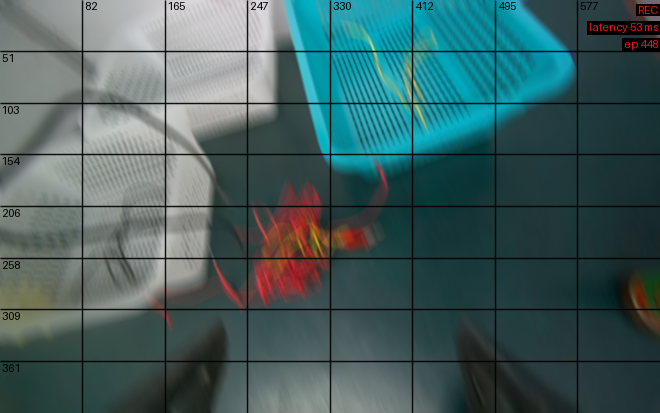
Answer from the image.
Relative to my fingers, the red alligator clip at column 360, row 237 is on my right.
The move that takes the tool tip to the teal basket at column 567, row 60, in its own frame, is 8.7 in right, 3.9 in up and 7.5 in forward.
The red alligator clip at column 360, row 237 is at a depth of 11.9 in.
